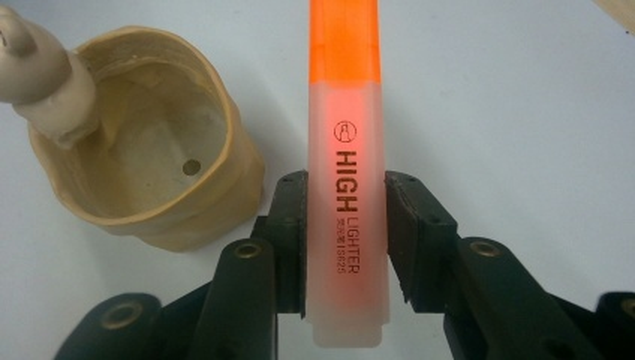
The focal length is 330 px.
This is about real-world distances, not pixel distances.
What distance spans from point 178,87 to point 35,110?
2.43 inches

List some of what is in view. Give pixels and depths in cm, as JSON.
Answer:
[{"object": "orange-capped translucent highlighter", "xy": [345, 180], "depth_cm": 8.1}]

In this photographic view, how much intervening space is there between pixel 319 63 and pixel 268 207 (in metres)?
0.108

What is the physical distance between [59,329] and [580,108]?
31.6cm

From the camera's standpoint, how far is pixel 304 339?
15.8cm

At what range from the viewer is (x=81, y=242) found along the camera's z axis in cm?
17.2

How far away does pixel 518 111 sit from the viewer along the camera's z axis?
0.200 m

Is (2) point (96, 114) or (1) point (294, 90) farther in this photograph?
(1) point (294, 90)

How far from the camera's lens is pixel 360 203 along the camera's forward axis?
82mm

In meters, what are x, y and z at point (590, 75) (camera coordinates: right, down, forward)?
(0.177, -0.067, 0.209)

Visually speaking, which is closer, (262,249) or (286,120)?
(262,249)

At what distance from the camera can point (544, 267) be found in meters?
0.170

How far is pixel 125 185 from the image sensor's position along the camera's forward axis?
0.167 m

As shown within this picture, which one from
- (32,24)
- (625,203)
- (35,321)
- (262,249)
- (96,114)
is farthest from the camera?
(625,203)

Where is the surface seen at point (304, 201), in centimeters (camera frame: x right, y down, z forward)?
(-0.3, 0.6, 8.2)

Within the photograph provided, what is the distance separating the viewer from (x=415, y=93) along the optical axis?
0.204 meters

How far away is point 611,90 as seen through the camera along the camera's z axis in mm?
205

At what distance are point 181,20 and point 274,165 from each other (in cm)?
12.7
